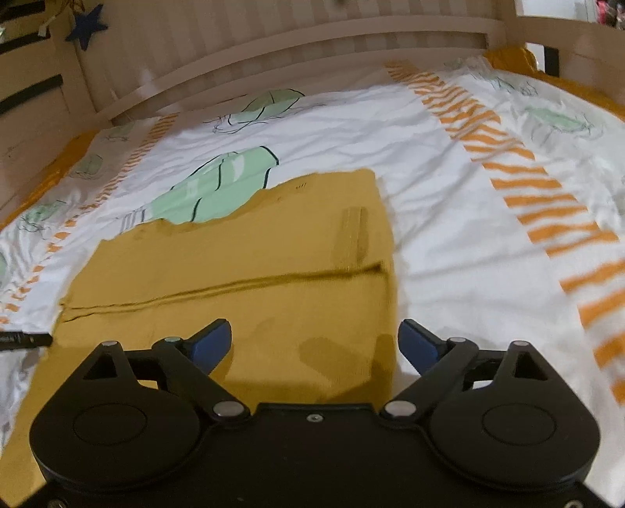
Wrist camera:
Input: Distance of point (531, 340) from the lens (meters)? Roughly is fine.
Output: 0.13
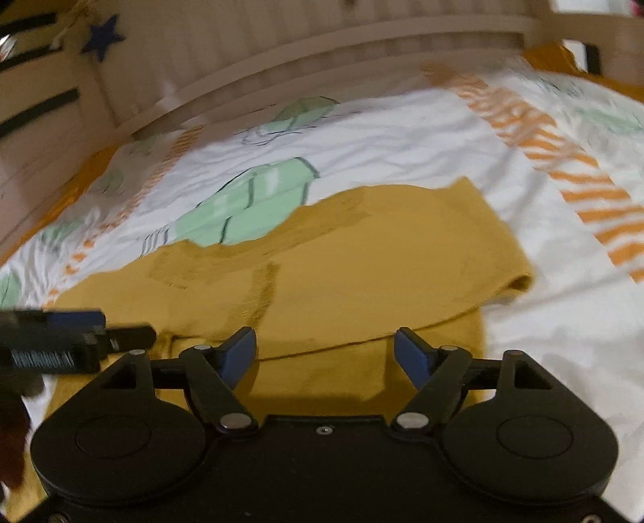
Input: Distance of point (249, 176) from the lens (meters)? Roughly is fine.
Output: 0.43
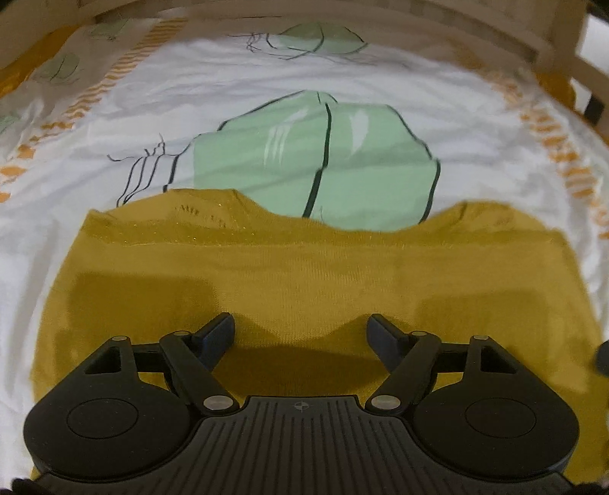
Input: Distance of point (390, 283) from the lens (meters)? Roughly is fine.
Output: 0.16
